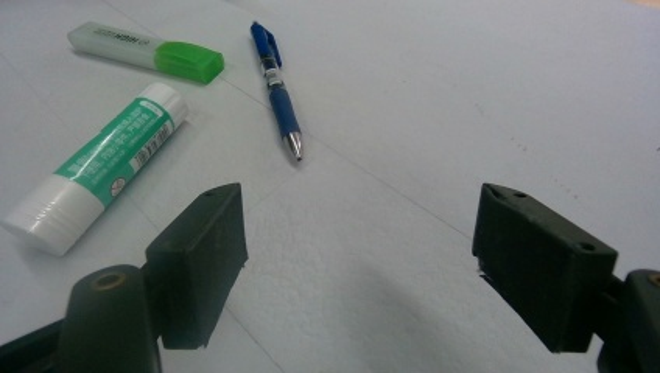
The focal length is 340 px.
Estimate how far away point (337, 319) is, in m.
0.13
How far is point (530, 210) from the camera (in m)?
0.08
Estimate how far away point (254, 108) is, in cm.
20.9
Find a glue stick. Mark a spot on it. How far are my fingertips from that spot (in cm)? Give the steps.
Where the fingertips would meet: pixel (356, 205), depth ≈ 11.2 cm
Glue stick: pixel (97, 159), depth ≈ 15.2 cm
Ahead = object depth - fingertip depth = 15.2 - 11.2 = 4.0 cm
Right of the fingertips ≈ -11.4 cm
Down from the fingertips ≈ -1.9 cm
Total distance = sqrt(ahead^2 + right^2 + down^2) = sqrt(4.0^2 + (-11.4)^2 + (-1.9)^2) = 12.2 cm
